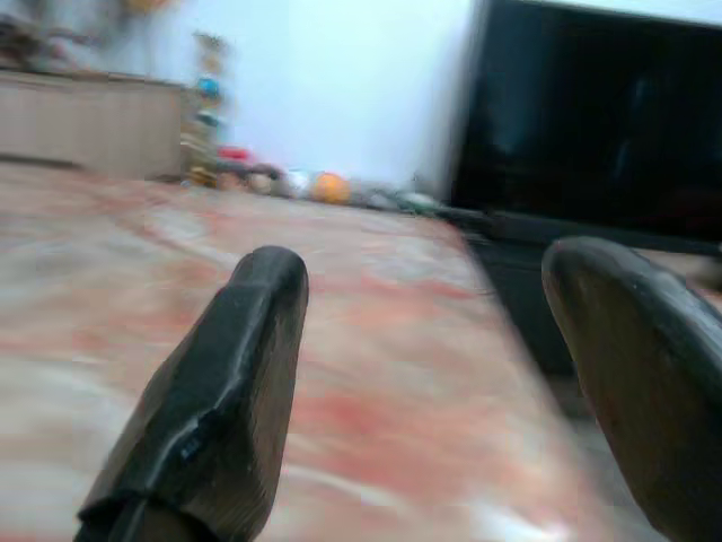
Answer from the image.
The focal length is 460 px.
Question: Based on this photo, what's the distance between pixel x=653, y=483 and pixel x=687, y=483? I need it in cm.
Answer: Roughly 0.7 cm

Question: What distance is there between pixel x=526, y=462 and pixel x=367, y=474? I need it in cm.
Answer: Roughly 10.1 cm

Question: depth from camera for pixel x=390, y=457
I need it in cm.
Answer: Roughly 27.4 cm

Question: Distance from pixel x=221, y=200 to pixel x=240, y=298? I need it in cm.
Answer: Roughly 81.7 cm

Question: Camera distance of pixel x=240, y=298? I need it in cm.
Answer: Roughly 7.3 cm

Question: Which is closer to the camera if you compare pixel x=367, y=474 and pixel x=687, y=483?
Answer: Pixel x=687, y=483

Question: Does the camera see pixel x=653, y=483 from a shorter distance than pixel x=221, y=200?
Answer: Yes

